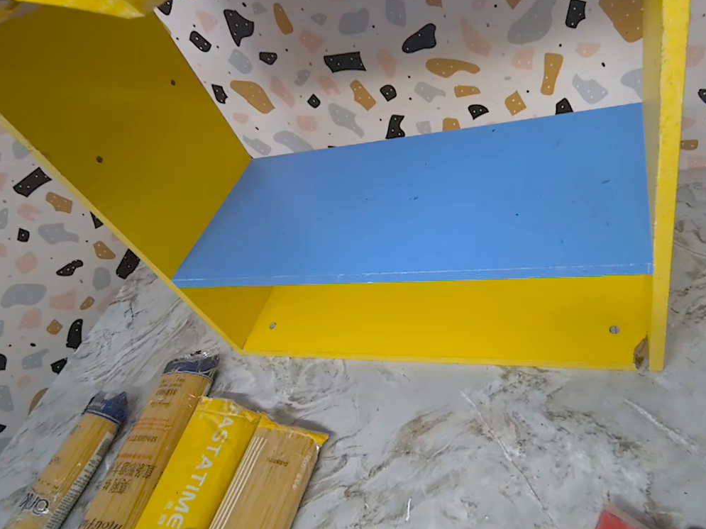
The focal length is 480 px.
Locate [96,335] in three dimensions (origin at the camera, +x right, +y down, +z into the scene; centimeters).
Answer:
(-39.1, 10.7, 84.4)

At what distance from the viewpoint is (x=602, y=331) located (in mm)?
437

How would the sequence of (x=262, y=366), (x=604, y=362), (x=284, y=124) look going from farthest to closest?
1. (x=284, y=124)
2. (x=262, y=366)
3. (x=604, y=362)

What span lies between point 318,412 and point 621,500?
32.3 centimetres

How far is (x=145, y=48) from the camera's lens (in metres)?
0.561

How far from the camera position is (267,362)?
639 millimetres

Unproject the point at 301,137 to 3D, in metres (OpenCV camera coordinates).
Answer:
(-0.070, -0.179, 0.759)

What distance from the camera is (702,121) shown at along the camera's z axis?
19.76 inches

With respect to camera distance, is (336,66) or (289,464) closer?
(289,464)

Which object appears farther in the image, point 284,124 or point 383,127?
point 284,124

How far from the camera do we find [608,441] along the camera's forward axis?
1.253 feet

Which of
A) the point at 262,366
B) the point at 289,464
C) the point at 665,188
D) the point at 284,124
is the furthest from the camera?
the point at 284,124

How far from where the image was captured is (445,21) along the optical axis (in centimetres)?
55.2

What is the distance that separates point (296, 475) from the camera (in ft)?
1.590

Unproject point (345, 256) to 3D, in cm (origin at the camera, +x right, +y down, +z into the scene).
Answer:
(-0.2, -0.6, 47.1)

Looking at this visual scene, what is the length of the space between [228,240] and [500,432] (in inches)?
14.08

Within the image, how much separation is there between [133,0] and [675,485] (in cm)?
45.0

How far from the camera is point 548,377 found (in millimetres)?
445

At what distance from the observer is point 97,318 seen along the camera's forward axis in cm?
94.7

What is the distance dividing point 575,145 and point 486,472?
302 mm

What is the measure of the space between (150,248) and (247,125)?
11.54 inches

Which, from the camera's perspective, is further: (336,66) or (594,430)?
(336,66)

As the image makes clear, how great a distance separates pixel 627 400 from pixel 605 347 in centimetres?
5.1
